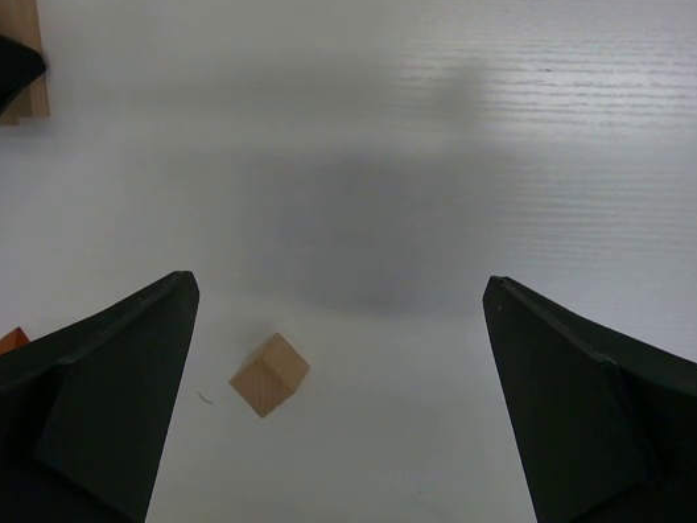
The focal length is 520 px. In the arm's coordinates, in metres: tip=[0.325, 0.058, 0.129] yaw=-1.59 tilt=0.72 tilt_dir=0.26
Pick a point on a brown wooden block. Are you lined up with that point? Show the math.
Brown wooden block: at (271, 377)
Going straight down, the gripper lands at: (399, 208)
Error right in the picture ≈ -0.067 m
Error up in the picture ≈ -0.095 m
Picture right, in the arm's axes = (cos(yaw), sin(yaw)) = (cos(-1.59), sin(-1.59)) = (-0.019, -1.000)
Picture up, in the arm's axes = (-sin(yaw), cos(yaw)) = (1.000, -0.019)
Move = error right · picture right + error up · picture up = -0.067 · (-0.019, -1.000) + (-0.095) · (1.000, -0.019) = (-0.094, 0.069) m
Target = tip + move = (0.325, 0.058) + (-0.094, 0.069) = (0.231, 0.127) m
Distance to move = √((-0.094)² + 0.069²) = 0.117 m
Lined up (within 0.02 m)? 0.117 ≥ 0.02, so no
